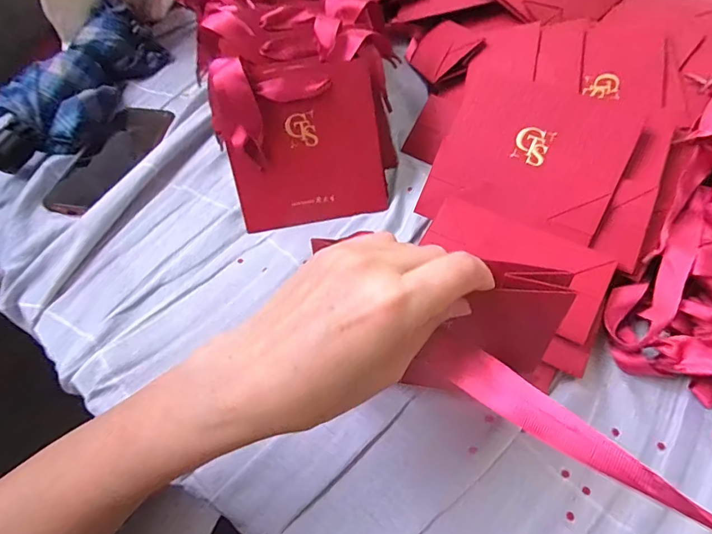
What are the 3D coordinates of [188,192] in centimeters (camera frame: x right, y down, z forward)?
(-17.7, -7.9, 45.3)

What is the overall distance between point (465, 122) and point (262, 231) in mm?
213

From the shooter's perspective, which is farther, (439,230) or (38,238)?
(38,238)

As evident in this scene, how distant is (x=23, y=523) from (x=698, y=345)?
41.4 centimetres

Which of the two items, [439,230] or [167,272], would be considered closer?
[439,230]

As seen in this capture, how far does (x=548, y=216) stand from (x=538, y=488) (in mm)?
196

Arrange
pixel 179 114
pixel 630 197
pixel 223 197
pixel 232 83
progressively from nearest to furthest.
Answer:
pixel 630 197 → pixel 232 83 → pixel 223 197 → pixel 179 114

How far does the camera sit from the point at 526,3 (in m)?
0.47

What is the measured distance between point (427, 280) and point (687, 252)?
26.4 cm

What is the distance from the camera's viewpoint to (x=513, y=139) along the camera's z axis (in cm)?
35.0

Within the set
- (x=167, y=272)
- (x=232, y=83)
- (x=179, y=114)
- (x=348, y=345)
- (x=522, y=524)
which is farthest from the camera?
(x=179, y=114)

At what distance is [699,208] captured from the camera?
0.33 metres

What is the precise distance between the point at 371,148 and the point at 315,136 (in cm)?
5.4

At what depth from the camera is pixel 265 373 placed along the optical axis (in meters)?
0.17

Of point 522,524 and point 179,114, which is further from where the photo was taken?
point 179,114

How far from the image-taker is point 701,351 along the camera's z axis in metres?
0.29

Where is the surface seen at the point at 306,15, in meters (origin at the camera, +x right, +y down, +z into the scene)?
(-0.048, -0.244, 0.410)

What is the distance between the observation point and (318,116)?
0.39m

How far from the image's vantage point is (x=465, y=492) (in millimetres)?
283

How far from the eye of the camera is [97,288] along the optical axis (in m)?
0.39

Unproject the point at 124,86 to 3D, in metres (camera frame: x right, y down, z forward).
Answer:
(-0.298, -0.233, 0.552)

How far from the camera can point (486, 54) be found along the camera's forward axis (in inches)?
17.47

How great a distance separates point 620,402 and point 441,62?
38.1 centimetres
